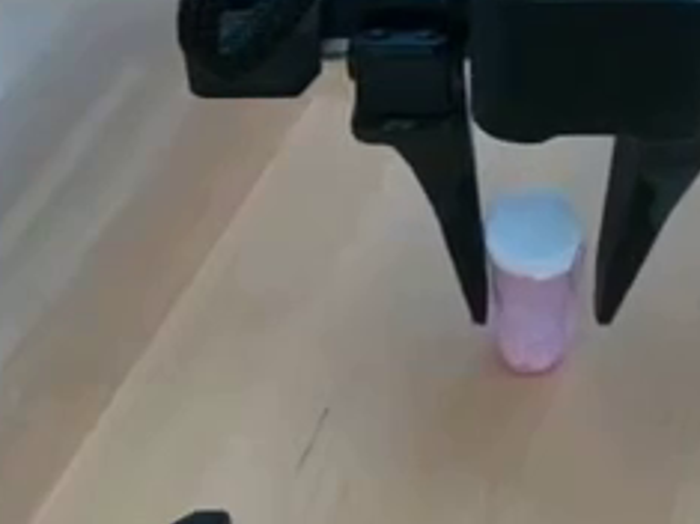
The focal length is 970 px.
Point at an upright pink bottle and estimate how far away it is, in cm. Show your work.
Location: (534, 284)
Edges: (490, 282), (579, 282)
Size in pixels = 579 - 490 = 89 px
Actual size ≈ 2.5 cm
Distance from the camera = focal length · actual size / size in pixels = 970 · 2.5 / 89 = 27.2 cm
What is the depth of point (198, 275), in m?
0.36
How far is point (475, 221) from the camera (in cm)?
26.6
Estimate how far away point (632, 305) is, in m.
0.32
